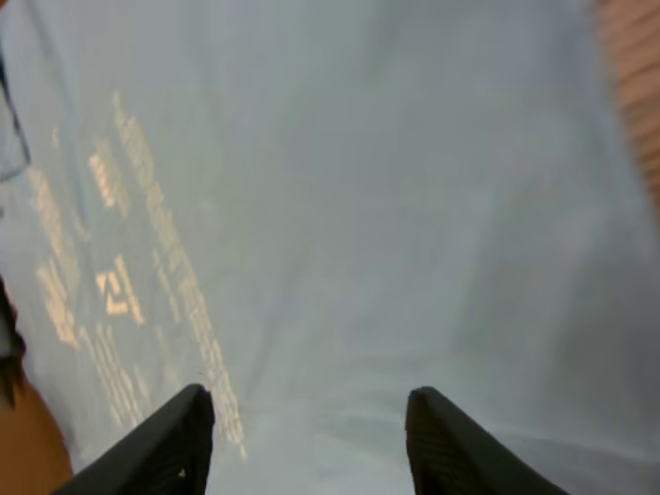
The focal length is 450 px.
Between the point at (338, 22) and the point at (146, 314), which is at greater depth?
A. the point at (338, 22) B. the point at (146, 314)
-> B.
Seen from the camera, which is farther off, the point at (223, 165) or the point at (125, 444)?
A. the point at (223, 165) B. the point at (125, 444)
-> A.
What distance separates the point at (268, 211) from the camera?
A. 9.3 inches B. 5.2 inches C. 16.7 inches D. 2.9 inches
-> A.
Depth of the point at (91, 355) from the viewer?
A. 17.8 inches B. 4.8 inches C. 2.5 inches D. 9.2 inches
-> A.
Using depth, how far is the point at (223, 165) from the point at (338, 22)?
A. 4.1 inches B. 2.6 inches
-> A.
